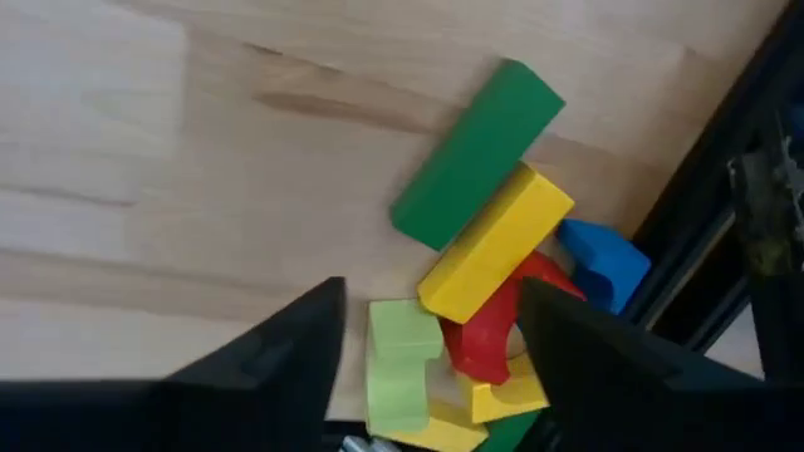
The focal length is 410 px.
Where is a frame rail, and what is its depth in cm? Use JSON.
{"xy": [704, 214], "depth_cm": 18.2}
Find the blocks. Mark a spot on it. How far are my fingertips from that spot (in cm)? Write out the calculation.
Where the fingertips would meet: at (440, 295), depth ≈ 10.9 cm
Blocks: at (484, 283), depth ≈ 18.3 cm
Forward = object depth − fingertip depth = 18.3 − 10.9 = 7.4 cm
Right of the fingertips ≈ 2.7 cm
Down from the fingertips ≈ 0.7 cm
Total distance = √(forward² + right² + down²) = √(7.4² + 2.7² + 0.7²) = 7.9 cm
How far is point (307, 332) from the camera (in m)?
0.071
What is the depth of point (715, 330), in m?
0.229
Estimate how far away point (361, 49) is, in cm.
13.8
